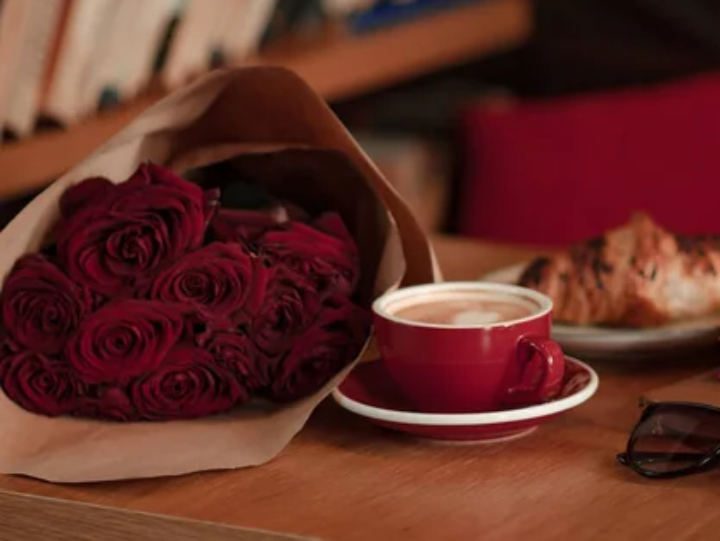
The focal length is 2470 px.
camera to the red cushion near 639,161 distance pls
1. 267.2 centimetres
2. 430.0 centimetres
1
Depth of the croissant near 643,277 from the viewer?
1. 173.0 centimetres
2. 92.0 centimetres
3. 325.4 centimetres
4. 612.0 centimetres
1
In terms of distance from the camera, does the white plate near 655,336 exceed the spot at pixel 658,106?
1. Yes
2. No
2
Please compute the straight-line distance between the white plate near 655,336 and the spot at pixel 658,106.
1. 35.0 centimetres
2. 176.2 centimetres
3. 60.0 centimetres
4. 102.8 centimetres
4
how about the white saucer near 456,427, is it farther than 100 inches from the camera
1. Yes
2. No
2
